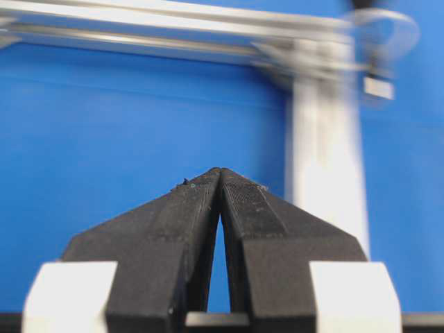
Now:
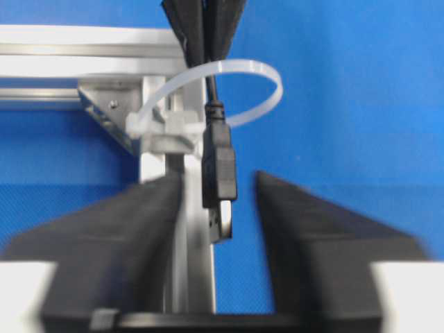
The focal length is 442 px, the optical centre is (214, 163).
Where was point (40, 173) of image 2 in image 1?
[224, 98]
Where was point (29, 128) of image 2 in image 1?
[215, 73]
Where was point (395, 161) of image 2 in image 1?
out of view
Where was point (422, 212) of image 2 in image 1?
out of view
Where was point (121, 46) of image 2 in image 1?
[284, 25]
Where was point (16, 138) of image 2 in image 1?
[207, 78]
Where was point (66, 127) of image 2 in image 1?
[239, 76]
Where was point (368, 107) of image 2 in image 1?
out of view
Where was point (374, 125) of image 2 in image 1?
out of view
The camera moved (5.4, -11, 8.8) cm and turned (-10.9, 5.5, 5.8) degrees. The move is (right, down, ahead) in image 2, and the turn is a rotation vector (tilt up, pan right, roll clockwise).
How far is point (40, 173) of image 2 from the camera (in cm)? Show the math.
Match in image 1: (224, 98)
Lens distortion: small
With the camera's turn undone = (224, 98) rotated by (10.9, -5.5, -5.8) degrees = (170, 10)
Disparity in y = 10 - 173 = -163 px
Pixels from centre = 10 - 163 = -153 px
Depth = (focal length * move down - pixels from centre * move ahead) / disparity = (442 * (-11) - (-153) * 8.8) / (-163) = (-4862 - (-1346.4)) / (-163) = -3515.6 / (-163) = 21.6 cm
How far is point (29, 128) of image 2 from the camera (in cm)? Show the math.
Match in image 1: (215, 73)
Lens distortion: small
With the camera's turn undone = (215, 73) rotated by (10.9, -5.5, -5.8) degrees = (157, -17)
Disparity in y = -17 - 128 = -145 px
Pixels from centre = -17 - 163 = -180 px
Depth = (focal length * move down - pixels from centre * move ahead) / disparity = (442 * (-11) - (-180) * 8.8) / (-145) = (-4862 - (-1584)) / (-145) = -3278 / (-145) = 22.6 cm
